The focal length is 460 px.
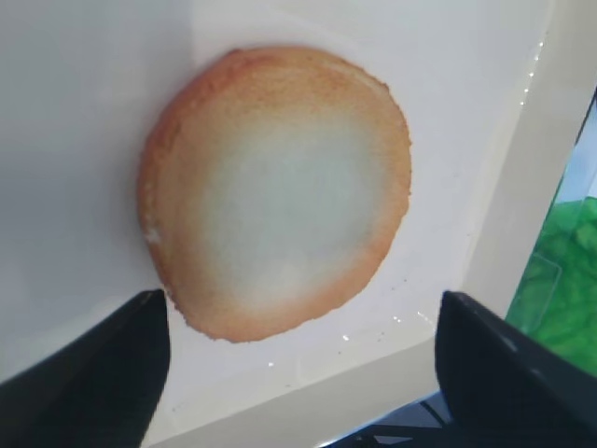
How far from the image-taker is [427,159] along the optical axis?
0.618 feet

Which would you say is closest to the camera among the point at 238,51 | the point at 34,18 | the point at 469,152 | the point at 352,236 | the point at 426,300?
the point at 34,18

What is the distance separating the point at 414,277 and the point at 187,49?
152 millimetres

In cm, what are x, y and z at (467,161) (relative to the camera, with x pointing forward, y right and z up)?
(20.3, 7.4, 1.8)

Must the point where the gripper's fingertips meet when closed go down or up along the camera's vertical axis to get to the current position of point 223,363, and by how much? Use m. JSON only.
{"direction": "down", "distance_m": 0.034}

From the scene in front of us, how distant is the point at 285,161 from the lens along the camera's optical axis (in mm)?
134

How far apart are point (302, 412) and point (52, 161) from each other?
15.1 centimetres

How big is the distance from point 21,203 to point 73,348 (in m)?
0.048

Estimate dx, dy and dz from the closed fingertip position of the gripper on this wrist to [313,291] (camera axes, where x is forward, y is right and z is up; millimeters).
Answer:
(42, 4, -4)

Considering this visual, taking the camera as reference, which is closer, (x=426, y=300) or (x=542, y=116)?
(x=542, y=116)

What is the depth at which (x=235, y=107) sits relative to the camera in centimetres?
12.0

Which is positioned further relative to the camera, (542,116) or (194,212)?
(542,116)

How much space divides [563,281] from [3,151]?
26.5 centimetres

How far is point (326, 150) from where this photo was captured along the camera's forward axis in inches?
5.51

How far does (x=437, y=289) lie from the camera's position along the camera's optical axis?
0.776ft

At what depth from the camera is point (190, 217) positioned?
0.417 feet

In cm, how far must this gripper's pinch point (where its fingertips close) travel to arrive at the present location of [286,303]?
3.8

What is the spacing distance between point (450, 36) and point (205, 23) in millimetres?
92

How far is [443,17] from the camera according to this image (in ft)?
0.525

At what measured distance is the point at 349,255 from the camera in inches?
6.49

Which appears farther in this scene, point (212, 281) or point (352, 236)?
point (352, 236)

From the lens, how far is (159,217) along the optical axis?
0.413 ft

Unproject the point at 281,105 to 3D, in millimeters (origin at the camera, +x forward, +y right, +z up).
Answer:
(125, -5, 27)

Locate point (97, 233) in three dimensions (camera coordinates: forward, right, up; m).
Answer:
(0.130, -0.057, -0.009)

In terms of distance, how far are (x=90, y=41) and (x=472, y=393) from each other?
121 mm

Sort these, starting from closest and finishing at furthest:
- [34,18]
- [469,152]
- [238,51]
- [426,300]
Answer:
1. [34,18]
2. [238,51]
3. [469,152]
4. [426,300]

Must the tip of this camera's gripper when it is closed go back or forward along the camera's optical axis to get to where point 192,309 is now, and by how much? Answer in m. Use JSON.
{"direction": "forward", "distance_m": 0.021}
